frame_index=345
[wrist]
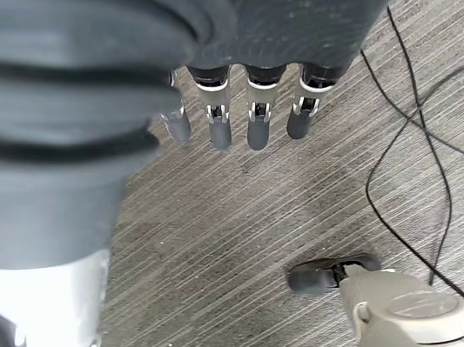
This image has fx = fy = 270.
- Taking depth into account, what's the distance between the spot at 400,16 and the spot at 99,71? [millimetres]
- Roughly 758 millimetres.
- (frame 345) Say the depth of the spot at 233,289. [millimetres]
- Roughly 618 millimetres.
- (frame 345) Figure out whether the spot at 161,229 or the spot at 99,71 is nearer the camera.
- The spot at 99,71.
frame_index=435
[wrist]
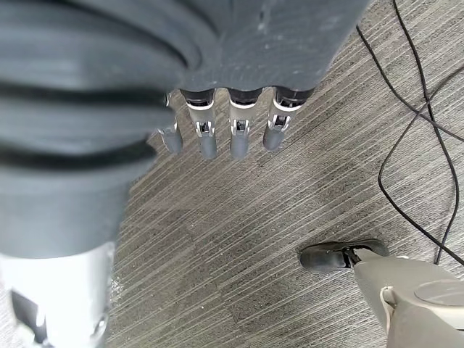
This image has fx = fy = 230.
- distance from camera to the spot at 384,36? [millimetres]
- Roughly 529 millimetres.
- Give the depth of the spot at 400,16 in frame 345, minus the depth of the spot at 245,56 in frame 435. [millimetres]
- 530 millimetres.
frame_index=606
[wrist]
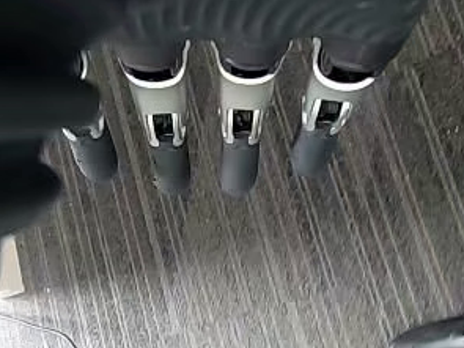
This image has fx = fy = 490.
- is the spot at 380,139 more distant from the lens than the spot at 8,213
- Yes.
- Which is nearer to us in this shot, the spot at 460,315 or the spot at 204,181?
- The spot at 460,315.
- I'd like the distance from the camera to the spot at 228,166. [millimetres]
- Roughly 192 millimetres.
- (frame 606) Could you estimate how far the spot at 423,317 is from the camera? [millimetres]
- Roughly 575 millimetres.
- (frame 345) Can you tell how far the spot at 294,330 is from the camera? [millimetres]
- Roughly 572 millimetres.
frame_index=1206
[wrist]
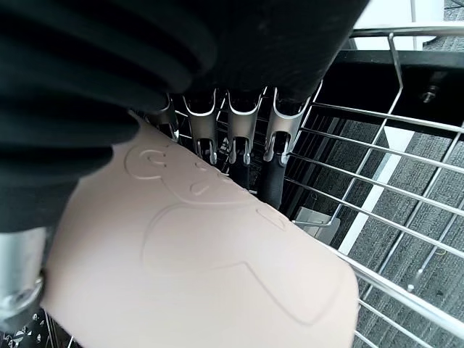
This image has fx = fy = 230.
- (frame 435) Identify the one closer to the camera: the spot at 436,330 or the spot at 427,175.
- The spot at 436,330.
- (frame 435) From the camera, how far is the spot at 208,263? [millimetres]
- Roughly 670 millimetres.
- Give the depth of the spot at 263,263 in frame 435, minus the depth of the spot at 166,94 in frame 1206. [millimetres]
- 541 millimetres.
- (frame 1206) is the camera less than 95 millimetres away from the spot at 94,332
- Yes.
